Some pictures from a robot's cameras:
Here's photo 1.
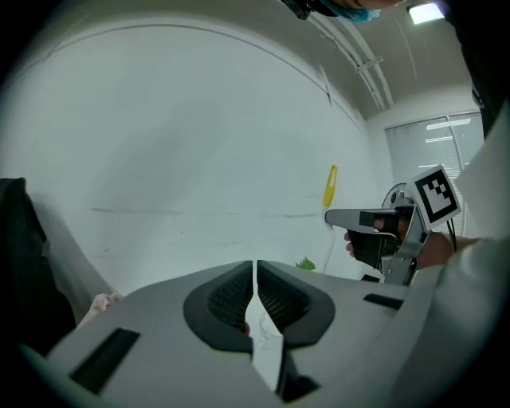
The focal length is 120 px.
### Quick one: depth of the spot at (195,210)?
37.4 centimeters

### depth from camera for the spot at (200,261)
38.0 centimeters

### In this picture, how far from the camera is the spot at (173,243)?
33.9 centimeters

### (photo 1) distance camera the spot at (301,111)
62.2 centimeters

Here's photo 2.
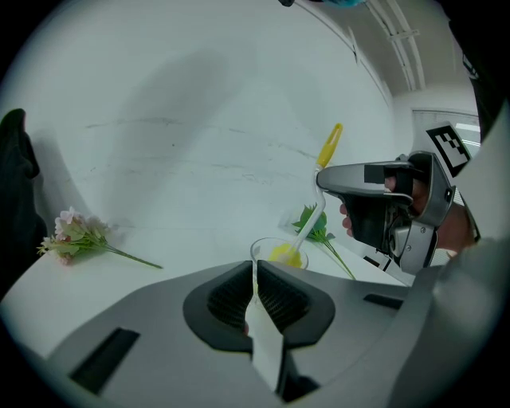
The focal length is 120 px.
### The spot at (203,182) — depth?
34.0 centimeters

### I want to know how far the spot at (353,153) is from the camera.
60.9 centimeters

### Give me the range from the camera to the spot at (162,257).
30.7 centimeters

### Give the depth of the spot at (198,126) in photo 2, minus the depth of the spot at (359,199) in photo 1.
-78.7 centimeters

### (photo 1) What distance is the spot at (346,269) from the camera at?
99.6 centimeters

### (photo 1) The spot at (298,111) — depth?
61.1 centimeters

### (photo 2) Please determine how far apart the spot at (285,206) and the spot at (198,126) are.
41.7 centimeters

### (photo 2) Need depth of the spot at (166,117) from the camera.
24.5 centimeters

